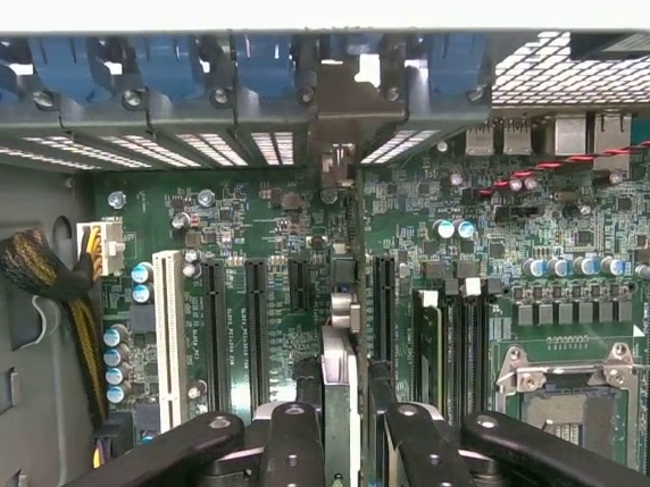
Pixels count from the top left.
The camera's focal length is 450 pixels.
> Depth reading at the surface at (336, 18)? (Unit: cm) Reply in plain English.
6.5cm, roughly.
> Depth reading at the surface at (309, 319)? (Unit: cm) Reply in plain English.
21.9cm, roughly.
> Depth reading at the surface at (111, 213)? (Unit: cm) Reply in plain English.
21.0cm, roughly.
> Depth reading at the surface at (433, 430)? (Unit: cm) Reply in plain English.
9.7cm, roughly.
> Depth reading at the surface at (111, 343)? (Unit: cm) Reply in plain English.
20.7cm, roughly.
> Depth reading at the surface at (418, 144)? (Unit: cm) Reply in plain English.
15.0cm, roughly.
